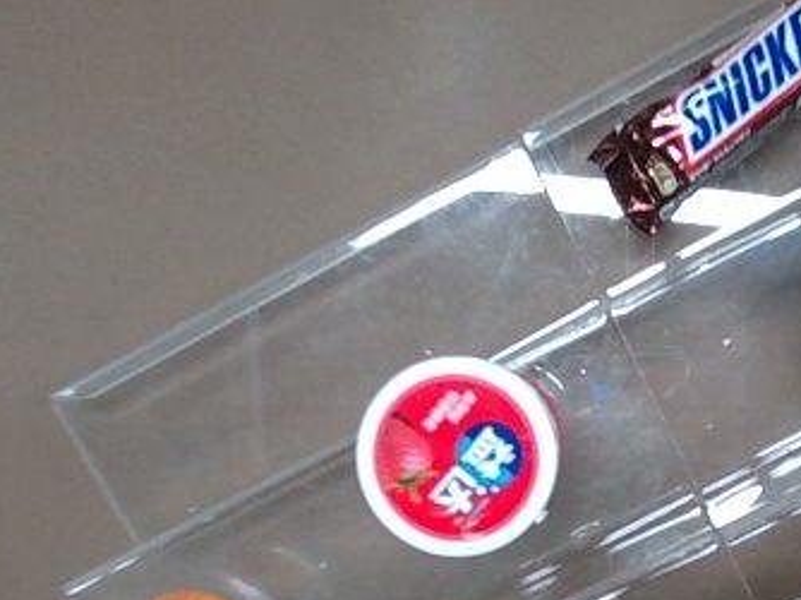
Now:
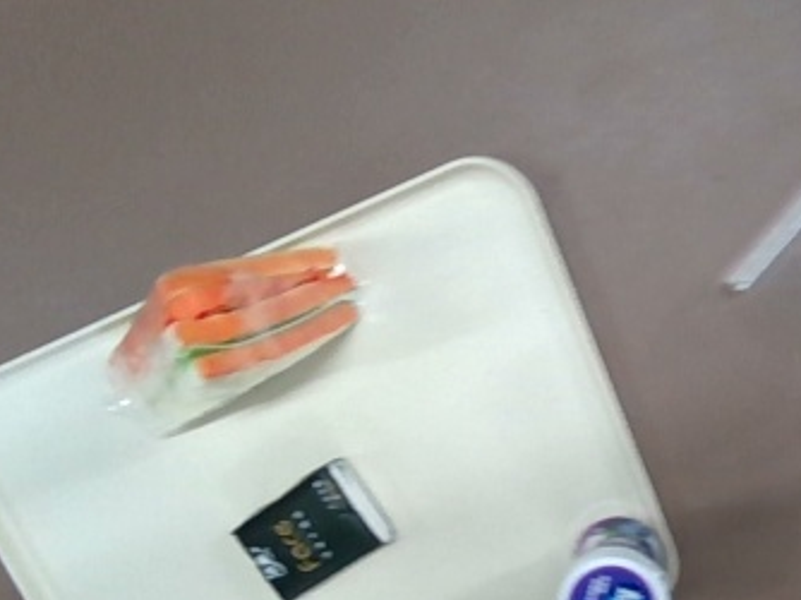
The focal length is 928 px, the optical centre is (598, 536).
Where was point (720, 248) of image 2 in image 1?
[89, 353]
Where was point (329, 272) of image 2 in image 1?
out of view
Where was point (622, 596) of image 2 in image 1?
out of view
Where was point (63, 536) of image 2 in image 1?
out of view
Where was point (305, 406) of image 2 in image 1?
out of view
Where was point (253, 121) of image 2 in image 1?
out of view
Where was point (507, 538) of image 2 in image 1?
out of view
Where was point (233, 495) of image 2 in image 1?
out of view
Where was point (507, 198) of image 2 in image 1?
out of view
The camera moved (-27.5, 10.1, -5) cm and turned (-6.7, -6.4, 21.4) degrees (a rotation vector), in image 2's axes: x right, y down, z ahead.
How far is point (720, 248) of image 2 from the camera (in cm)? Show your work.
Match in image 1: (89, 353)
Lens distortion: small
With the camera's turn undone = (89, 353) rotated by (6.7, 6.4, -21.4) degrees = (158, 428)
Disparity in x = 158 - 720 = -562 px
Pixels from centre = 158 - 598 = -440 px
Depth = (focal length * move right - pixels from centre * move ahead) / disparity = (928 * (-27.5) - (-440) * (-5)) / (-562) = (-25520 - 2200) / (-562) = -27720 / (-562) = 49.3 cm
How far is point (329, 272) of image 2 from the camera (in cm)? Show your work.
Match in image 1: out of view, so can't triangulate
Depth ≈ 49.7 cm
